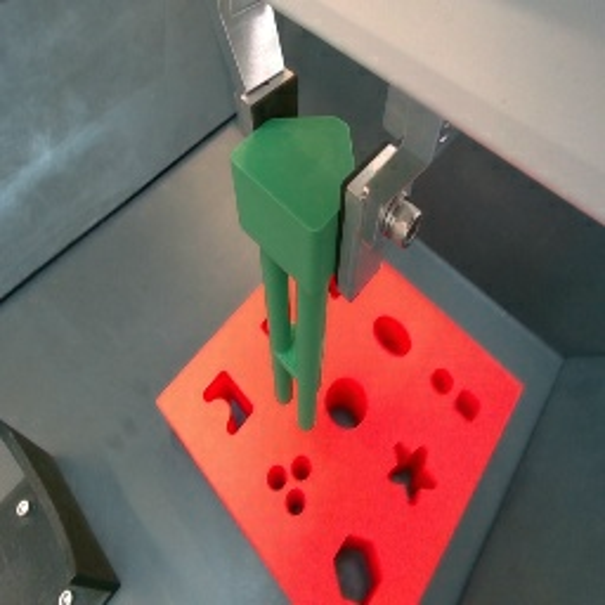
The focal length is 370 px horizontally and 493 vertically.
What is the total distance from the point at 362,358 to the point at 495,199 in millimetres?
188

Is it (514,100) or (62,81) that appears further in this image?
(62,81)

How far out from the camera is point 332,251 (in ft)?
0.427

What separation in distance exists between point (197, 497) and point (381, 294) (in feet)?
0.742

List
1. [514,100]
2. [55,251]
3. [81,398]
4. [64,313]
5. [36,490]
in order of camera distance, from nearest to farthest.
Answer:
[514,100]
[36,490]
[81,398]
[64,313]
[55,251]

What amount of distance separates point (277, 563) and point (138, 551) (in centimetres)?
13.4

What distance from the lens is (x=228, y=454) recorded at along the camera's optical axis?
30.1cm

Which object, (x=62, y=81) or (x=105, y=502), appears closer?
(x=105, y=502)

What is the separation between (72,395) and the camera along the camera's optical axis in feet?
1.235

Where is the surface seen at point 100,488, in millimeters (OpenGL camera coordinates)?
(-181, -129, -339)

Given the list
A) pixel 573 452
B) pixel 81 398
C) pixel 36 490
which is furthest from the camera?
pixel 81 398

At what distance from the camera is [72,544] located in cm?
26.5

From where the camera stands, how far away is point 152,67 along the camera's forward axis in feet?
1.632

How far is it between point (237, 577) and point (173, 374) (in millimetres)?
161

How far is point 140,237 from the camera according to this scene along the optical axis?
1.524 feet

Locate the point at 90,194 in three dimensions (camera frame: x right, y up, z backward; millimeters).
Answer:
(-260, 102, -464)

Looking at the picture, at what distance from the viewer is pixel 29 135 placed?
1.417 feet

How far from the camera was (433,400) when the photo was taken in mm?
320

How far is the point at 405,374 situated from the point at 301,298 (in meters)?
0.207

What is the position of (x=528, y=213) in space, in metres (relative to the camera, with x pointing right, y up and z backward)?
(0.227, 0.065, -0.356)

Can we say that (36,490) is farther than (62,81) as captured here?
No

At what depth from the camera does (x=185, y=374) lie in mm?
331

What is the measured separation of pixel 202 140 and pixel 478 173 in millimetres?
372
